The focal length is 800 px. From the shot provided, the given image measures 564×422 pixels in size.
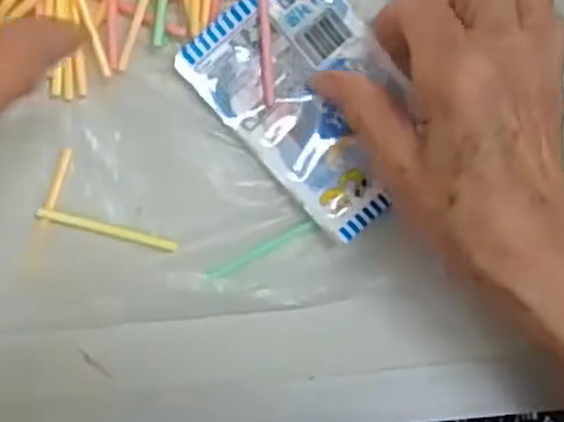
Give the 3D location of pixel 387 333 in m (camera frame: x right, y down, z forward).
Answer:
(0.046, 0.054, 0.349)

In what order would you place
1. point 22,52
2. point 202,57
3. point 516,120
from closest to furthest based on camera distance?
point 22,52
point 516,120
point 202,57

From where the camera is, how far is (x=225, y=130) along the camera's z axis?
0.342 meters

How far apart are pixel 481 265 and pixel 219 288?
102 millimetres

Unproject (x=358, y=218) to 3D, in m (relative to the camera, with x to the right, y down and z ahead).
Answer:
(0.032, 0.003, 0.338)

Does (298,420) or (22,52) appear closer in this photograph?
(22,52)

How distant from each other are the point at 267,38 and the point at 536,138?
117 millimetres

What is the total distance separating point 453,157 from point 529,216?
3.3 centimetres

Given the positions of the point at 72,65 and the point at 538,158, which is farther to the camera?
the point at 72,65

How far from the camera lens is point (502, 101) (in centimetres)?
28.4

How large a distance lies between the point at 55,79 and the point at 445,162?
0.167 m

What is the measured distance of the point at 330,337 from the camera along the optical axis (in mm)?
351

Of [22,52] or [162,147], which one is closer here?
[22,52]

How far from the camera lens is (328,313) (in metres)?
0.353

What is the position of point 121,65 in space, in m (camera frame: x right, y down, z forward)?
(-0.068, -0.061, 0.337)

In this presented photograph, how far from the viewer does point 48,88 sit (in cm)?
34.0

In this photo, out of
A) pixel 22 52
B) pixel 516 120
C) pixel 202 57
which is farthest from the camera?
pixel 202 57

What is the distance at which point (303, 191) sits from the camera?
342 millimetres

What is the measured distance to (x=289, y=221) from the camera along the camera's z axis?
34.4cm

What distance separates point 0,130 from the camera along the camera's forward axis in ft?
1.108

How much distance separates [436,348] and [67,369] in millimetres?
161

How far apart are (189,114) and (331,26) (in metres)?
0.070

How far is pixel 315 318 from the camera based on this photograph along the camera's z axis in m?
0.354
